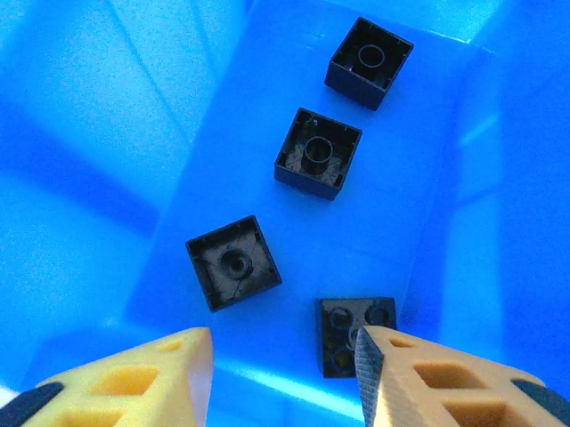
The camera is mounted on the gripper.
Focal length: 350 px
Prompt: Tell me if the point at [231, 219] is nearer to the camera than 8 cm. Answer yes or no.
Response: no

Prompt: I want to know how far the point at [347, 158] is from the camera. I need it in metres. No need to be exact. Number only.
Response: 0.17

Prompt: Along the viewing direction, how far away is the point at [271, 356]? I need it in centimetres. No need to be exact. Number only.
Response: 16

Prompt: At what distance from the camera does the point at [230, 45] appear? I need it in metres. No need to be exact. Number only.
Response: 0.19

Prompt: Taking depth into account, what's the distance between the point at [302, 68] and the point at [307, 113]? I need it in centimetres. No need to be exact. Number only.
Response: 4

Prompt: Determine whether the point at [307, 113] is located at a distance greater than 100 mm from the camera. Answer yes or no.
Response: yes

